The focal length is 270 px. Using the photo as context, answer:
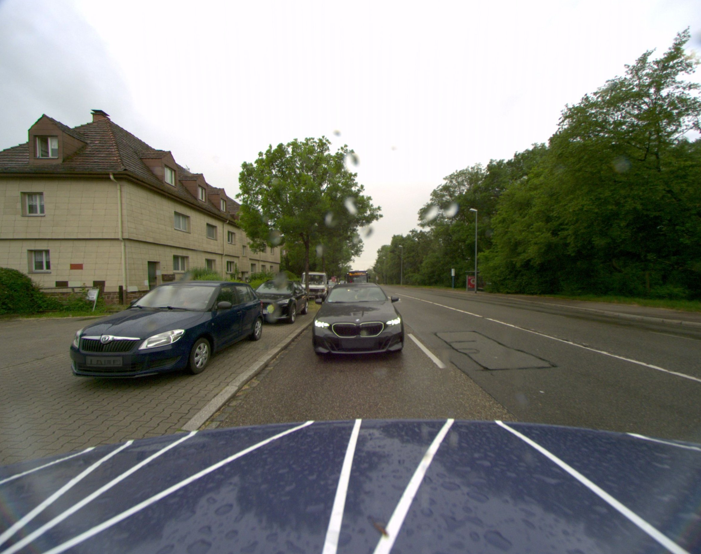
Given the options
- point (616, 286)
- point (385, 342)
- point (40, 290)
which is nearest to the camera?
point (385, 342)

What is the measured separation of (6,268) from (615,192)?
98.2 ft

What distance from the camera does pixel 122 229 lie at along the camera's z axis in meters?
13.1

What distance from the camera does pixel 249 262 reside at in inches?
1131

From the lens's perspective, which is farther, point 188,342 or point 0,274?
point 0,274

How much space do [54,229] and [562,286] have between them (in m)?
33.8

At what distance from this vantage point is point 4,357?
582 cm

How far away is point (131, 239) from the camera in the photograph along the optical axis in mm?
13512

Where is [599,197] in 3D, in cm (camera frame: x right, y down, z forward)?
(1295, -411, 1381)

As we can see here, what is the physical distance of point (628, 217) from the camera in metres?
13.3

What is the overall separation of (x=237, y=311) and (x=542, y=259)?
23.5 metres

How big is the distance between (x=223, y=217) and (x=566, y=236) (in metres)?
25.8

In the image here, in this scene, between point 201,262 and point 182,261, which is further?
point 201,262

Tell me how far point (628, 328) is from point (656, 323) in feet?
9.98

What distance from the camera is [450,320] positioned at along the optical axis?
10506 mm

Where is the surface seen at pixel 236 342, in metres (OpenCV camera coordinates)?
(-2.33, 1.35, 5.66)

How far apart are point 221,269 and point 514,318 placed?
69.6 ft

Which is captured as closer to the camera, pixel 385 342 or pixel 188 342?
pixel 188 342

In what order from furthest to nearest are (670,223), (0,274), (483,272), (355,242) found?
(355,242) > (483,272) > (670,223) > (0,274)

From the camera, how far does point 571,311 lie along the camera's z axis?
14407 mm

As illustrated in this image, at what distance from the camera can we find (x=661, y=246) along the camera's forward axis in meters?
14.1

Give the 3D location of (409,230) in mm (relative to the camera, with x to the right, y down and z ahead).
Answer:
(15468, -11950, 70933)

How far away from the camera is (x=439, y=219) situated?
4985 cm
